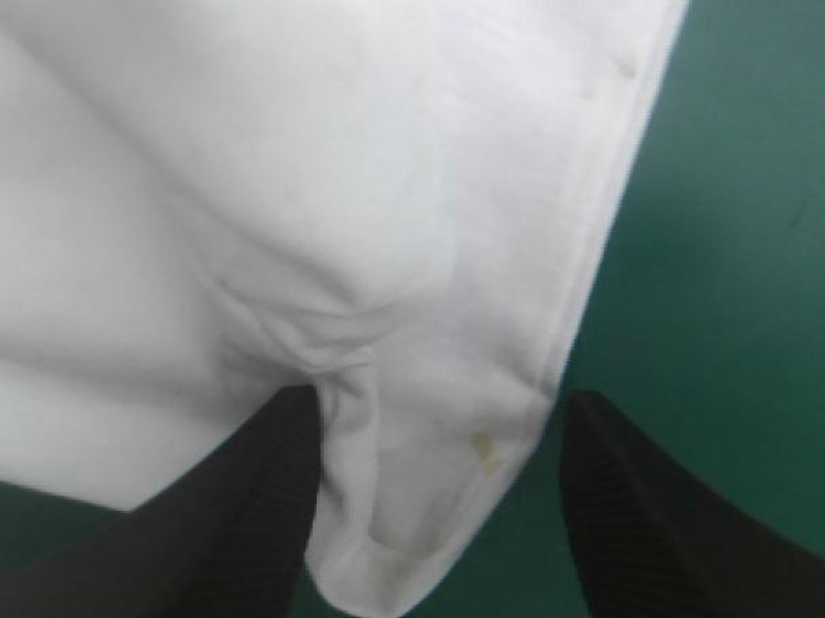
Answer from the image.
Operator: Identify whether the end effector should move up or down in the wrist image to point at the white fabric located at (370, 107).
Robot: Head up to aim at the white fabric located at (370, 107).
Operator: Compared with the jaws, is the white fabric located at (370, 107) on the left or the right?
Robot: Hmm, left.
